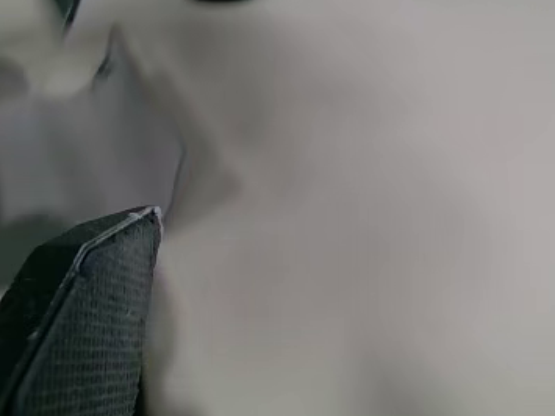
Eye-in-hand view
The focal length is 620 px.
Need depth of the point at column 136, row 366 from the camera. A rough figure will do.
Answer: 9 centimeters
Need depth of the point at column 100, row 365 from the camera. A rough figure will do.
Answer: 8 centimeters
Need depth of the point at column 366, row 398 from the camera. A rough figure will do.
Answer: 18 centimeters
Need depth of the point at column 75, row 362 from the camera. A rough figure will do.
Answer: 7 centimeters
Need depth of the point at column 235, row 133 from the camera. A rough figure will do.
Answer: 30 centimeters
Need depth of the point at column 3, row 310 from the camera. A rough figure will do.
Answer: 7 centimeters
